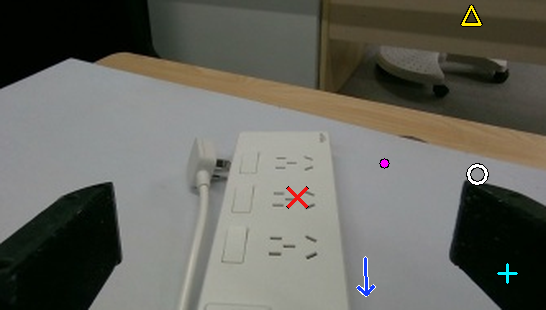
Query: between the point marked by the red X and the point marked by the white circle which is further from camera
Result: the point marked by the white circle
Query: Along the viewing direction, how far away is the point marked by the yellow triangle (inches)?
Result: 48.8 inches
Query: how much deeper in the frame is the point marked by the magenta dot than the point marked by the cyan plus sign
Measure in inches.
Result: 10.0 inches
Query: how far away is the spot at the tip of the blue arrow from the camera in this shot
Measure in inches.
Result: 9.0 inches
